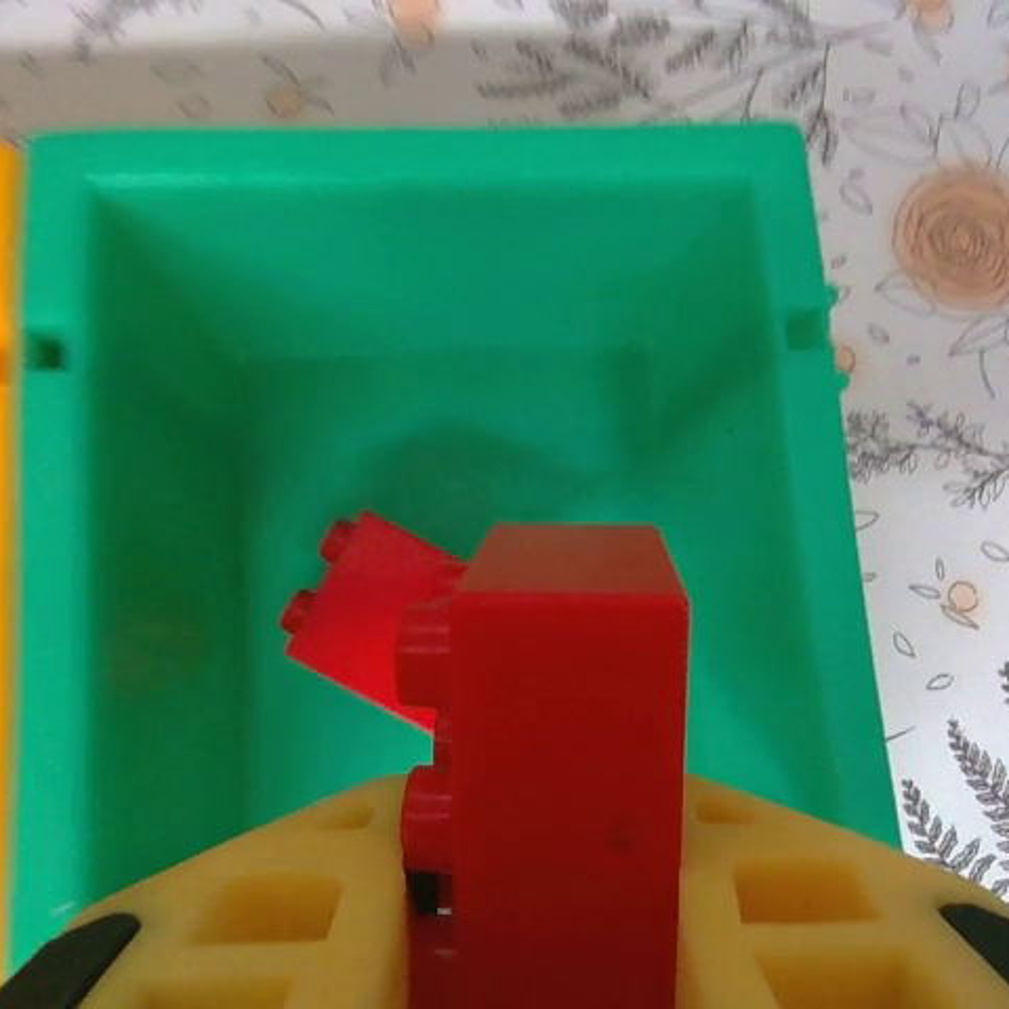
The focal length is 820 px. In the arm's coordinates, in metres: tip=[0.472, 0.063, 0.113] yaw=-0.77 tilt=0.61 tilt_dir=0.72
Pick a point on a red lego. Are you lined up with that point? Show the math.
Red lego: pixel (385, 568)
Where the gripper would land if lowered vertically: (535, 816)
Offset right in the picture: about -0.024 m
Offset up in the picture: about 0.034 m
Picture right, in the arm's axes = (cos(yaw), sin(yaw)) = (cos(-0.77), sin(-0.77)) = (0.718, -0.696)
Picture up, in the arm's axes = (-sin(yaw), cos(yaw)) = (0.696, 0.718)
Move = offset right * picture right + offset up * picture up = -0.024 * (0.718, -0.696) + 0.034 * (0.696, 0.718) = (0.006, 0.041) m
Target = tip + move = (0.472, 0.063) + (0.006, 0.041) = (0.478, 0.104) m
Length of the move = sqrt(0.006^2 + 0.041^2) = 0.041 m
Lined up (within 0.02 m)? 0.041 >= 0.02, so no
